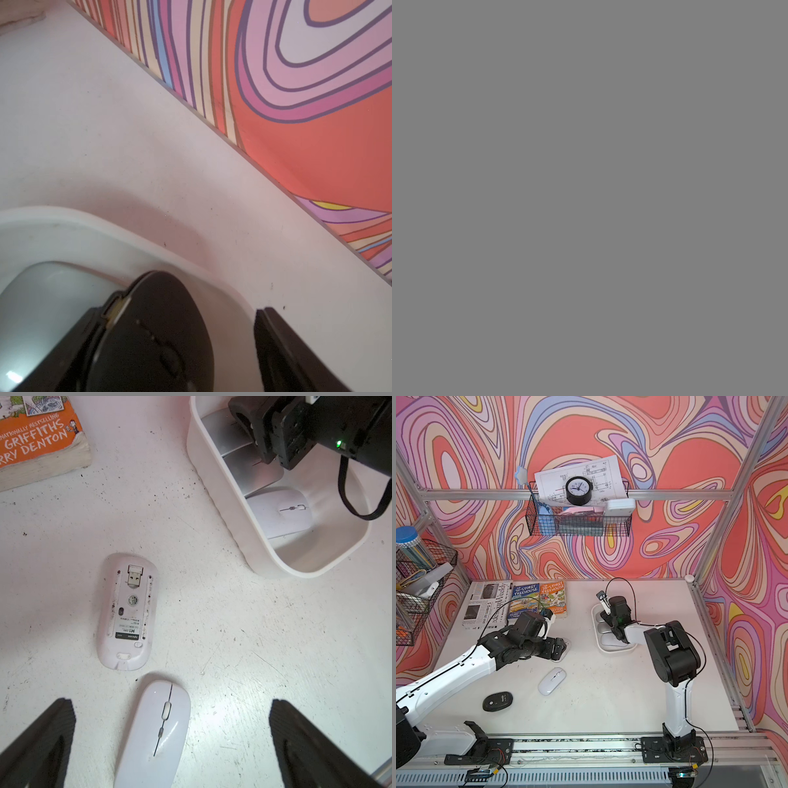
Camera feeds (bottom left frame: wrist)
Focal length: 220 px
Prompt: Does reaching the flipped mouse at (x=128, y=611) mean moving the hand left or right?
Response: left

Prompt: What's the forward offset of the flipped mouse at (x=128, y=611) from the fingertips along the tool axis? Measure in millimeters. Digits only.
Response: 129

